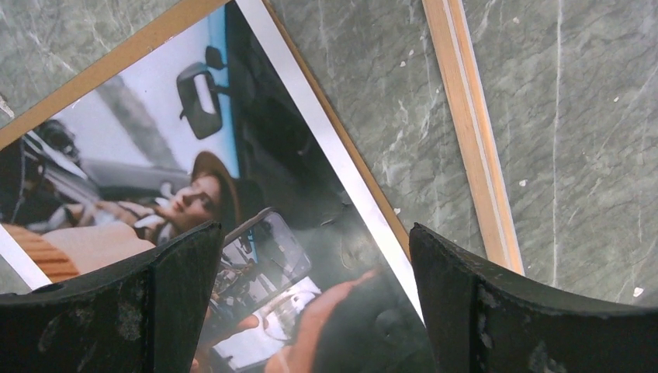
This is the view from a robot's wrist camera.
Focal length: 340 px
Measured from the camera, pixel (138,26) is 25.7 centimetres away.
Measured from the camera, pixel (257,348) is 31.4 centimetres away.
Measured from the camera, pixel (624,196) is 29.1 centimetres away.
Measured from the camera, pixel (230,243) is 29.1 centimetres away.
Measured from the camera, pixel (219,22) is 25.1 centimetres away.
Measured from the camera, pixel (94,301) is 6.8 centimetres away.
